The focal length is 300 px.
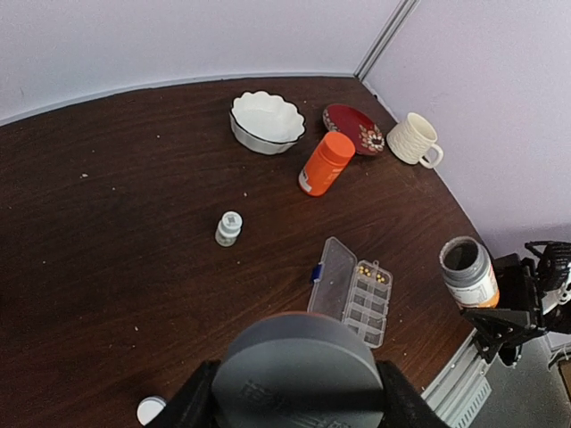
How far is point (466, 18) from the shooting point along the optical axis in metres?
0.547

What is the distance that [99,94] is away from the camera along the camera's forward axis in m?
0.447

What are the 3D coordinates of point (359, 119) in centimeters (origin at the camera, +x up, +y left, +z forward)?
(24.6, -15.6, 67.0)

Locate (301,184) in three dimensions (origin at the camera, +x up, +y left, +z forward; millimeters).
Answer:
(66, -12, 501)

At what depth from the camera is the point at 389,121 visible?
0.745m

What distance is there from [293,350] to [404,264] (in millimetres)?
484

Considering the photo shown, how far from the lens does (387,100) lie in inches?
32.74

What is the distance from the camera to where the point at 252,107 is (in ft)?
1.724

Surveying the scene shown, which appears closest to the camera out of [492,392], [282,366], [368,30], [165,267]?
[282,366]

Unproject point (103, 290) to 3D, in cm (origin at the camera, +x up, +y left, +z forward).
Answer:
(-8.1, 23.1, 31.0)

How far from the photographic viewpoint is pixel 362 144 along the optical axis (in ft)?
2.062

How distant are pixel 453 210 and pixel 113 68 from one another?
2.607 ft

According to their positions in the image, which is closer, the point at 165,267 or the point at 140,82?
the point at 165,267

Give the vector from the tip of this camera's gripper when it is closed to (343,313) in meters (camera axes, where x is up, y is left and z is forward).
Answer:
(-0.073, -0.068, 0.312)

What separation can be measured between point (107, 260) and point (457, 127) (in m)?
0.813

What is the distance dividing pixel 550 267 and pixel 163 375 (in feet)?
1.410

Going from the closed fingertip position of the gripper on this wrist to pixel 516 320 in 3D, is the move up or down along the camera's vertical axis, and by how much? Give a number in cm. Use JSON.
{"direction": "down", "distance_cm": 5.1}

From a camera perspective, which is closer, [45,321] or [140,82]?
[45,321]

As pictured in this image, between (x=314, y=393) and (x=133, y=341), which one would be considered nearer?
(x=314, y=393)

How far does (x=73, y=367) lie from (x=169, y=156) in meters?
0.333

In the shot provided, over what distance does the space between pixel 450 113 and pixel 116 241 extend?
2.611 feet

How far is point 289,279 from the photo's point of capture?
16.32 inches

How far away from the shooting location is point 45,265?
0.289 metres

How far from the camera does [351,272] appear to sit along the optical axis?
17.43 inches

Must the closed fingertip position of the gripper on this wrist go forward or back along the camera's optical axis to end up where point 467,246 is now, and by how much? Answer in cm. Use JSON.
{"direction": "forward", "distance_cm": 16.1}

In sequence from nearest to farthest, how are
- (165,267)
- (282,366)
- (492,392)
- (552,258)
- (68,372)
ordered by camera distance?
(282,366) → (552,258) → (68,372) → (165,267) → (492,392)

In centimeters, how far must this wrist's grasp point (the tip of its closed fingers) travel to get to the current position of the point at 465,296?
24.2
